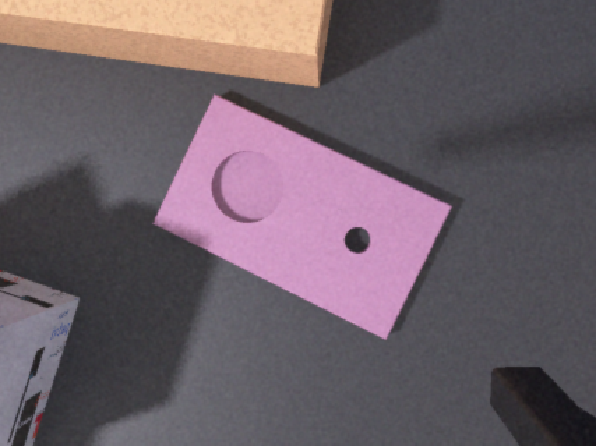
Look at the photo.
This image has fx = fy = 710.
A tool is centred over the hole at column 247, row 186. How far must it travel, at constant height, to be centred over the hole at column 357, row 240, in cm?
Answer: 5 centimetres
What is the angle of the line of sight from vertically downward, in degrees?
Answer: 3 deg
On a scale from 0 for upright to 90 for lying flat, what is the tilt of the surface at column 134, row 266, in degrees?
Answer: 90 deg
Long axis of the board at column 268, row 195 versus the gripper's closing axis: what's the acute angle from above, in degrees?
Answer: 27 deg
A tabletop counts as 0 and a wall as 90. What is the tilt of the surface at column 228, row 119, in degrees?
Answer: 0 deg
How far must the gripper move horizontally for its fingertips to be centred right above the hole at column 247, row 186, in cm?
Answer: 4 centimetres
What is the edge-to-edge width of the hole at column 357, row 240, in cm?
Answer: 1 centimetre
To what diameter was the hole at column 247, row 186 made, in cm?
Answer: 3 centimetres
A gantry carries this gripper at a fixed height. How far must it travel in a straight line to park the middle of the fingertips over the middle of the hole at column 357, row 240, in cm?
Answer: 4 centimetres
